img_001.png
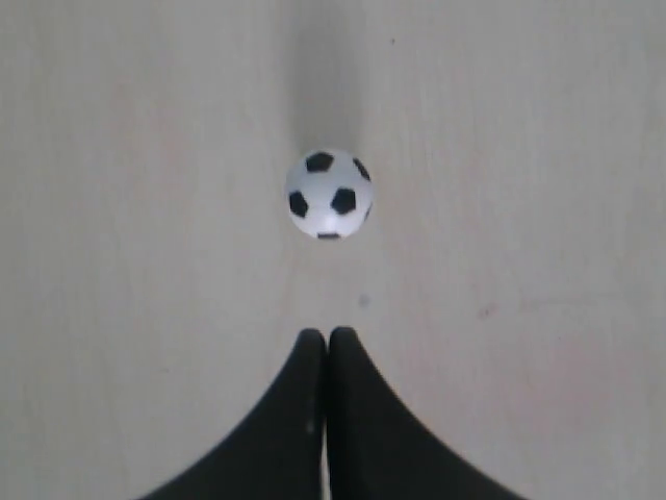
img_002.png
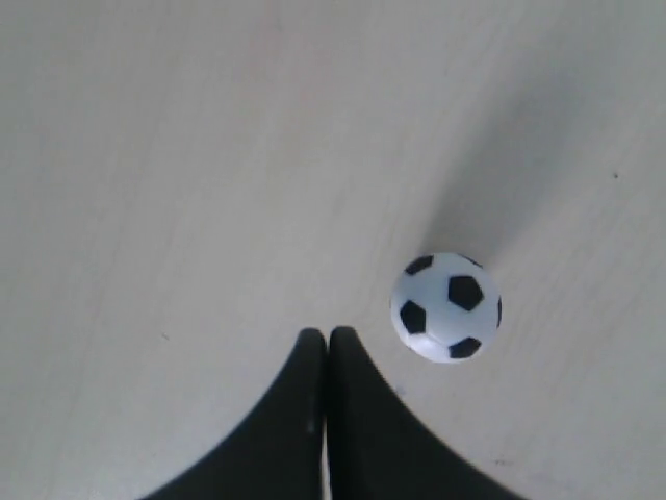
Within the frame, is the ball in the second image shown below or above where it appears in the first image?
Below.
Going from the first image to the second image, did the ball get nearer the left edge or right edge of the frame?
Right edge.
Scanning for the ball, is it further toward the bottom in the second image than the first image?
Yes.
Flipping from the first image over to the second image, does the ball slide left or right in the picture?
Right.
